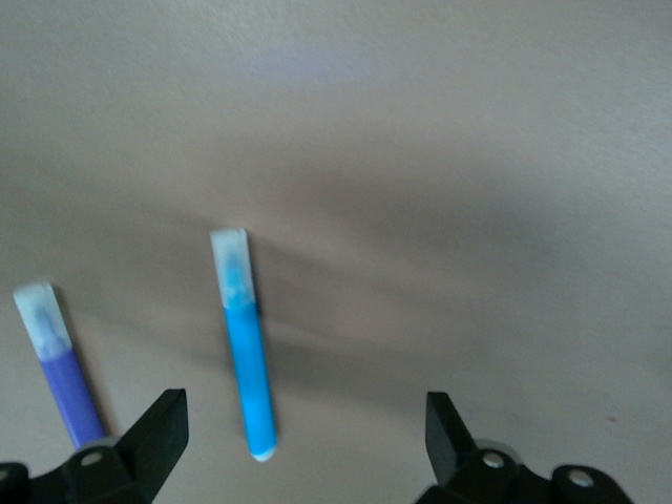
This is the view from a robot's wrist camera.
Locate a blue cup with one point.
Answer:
Not in this picture
Along the viewing direction, how far away is the surface at (623, 24)?
Answer:
Roughly 150 millimetres
what depth is the surface at (584, 297) at
Answer:
Roughly 194 millimetres
For this image, is the blue marker at (243, 352) less than 90 millimetres away from the camera?
Answer:
Nope
